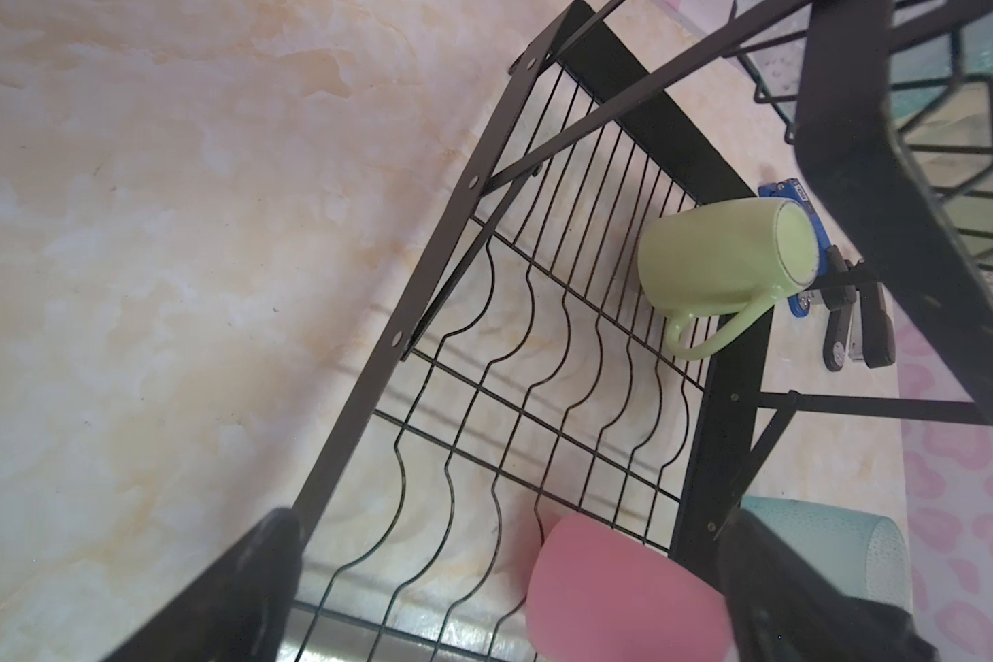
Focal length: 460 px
Counting pixel rows from the top of the image, which of the pale green mug or the pink cup has the higher row index?

The pink cup.

To set a sponge in the opposite half of the image from the pale green mug, should the robot put it in the right or left half?

Left.

Which way should the gripper move sideways to bump into the pink cup, left or right, from the camera's view?

Right.

Which side of the image centre has room free of the pale green mug, right or left?

Left.

If a horizontal line sweeps down the photo from its top edge, which would it touch first, the pale green mug or the pink cup?

The pale green mug.

